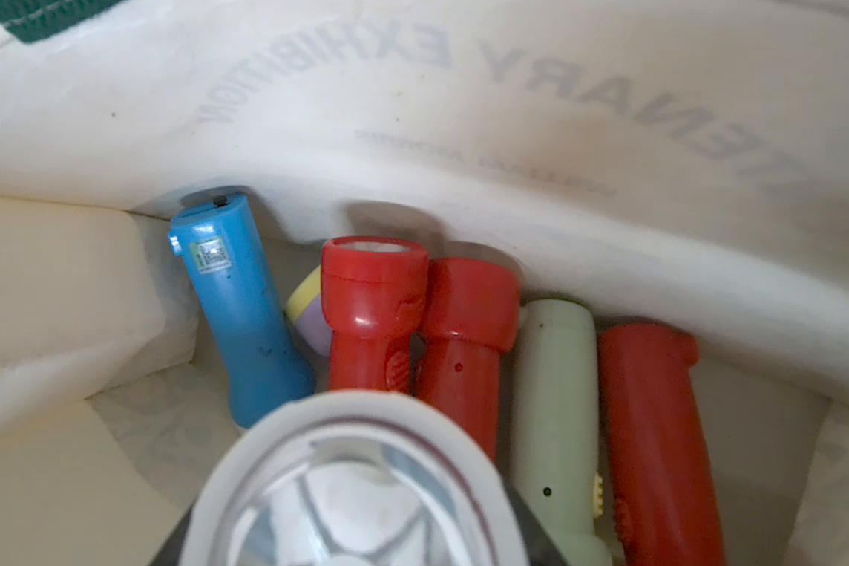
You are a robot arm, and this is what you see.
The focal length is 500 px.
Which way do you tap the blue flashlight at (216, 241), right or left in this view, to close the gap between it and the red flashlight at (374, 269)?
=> right
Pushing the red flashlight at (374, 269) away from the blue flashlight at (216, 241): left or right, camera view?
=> right
